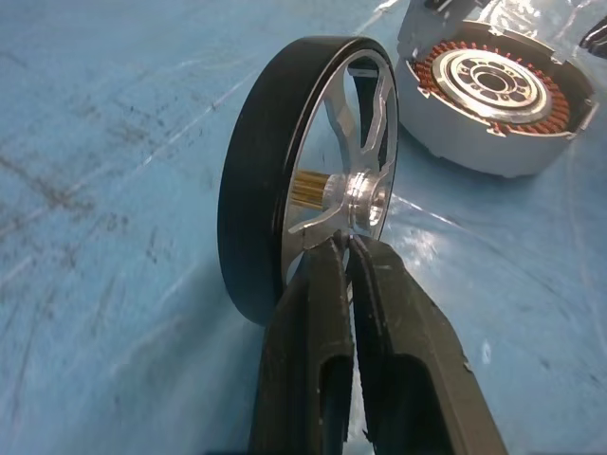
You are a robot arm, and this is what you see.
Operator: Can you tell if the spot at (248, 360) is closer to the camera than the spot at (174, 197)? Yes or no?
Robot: yes
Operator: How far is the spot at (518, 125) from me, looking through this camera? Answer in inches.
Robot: 6.5
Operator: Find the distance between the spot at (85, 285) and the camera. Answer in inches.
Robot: 5.0
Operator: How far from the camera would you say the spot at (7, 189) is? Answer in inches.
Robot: 5.7
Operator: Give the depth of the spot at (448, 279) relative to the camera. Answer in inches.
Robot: 5.7
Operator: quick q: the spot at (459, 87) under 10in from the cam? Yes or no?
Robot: yes
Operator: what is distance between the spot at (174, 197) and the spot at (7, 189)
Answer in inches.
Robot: 2.5
